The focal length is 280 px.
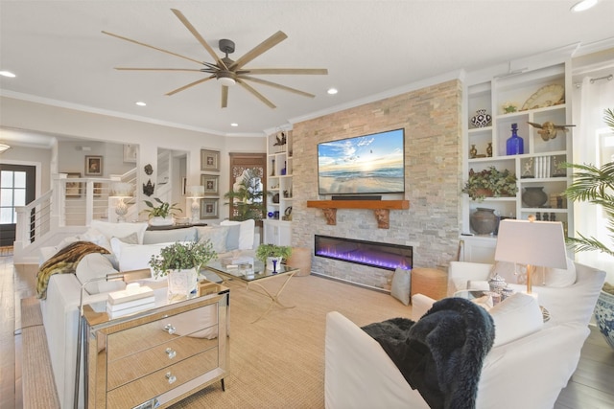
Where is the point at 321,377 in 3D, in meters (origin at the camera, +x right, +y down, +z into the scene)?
(0.11, 1.28, 2.04)

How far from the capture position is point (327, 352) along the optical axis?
1.63 metres

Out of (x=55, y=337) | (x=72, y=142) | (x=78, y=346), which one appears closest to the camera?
(x=78, y=346)

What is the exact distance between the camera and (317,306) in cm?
343

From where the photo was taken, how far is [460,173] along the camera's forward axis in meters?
3.50

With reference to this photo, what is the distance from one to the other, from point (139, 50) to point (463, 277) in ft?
13.3

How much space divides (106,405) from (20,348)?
177 cm

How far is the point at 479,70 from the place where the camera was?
3.43 m

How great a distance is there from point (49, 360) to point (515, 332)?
128 inches

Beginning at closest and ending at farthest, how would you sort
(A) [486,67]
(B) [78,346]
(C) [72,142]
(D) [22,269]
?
(B) [78,346] < (A) [486,67] < (D) [22,269] < (C) [72,142]

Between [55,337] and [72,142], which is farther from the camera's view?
[72,142]

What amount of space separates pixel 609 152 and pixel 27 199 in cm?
1160

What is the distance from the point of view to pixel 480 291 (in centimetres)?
201

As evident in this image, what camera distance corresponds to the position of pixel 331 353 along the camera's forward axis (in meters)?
1.59

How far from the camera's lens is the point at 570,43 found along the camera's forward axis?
2842 millimetres

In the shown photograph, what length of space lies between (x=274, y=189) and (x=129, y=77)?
3262mm

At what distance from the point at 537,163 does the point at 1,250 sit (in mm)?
10641

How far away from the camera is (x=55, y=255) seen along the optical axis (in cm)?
252

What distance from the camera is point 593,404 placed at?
1.77 meters

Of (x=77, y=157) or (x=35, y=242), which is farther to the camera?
(x=77, y=157)

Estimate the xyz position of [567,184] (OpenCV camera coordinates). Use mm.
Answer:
(2866, -222, 3045)

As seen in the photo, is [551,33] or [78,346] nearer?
[78,346]

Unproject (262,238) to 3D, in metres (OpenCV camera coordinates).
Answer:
(-1.07, 0.83, 6.63)
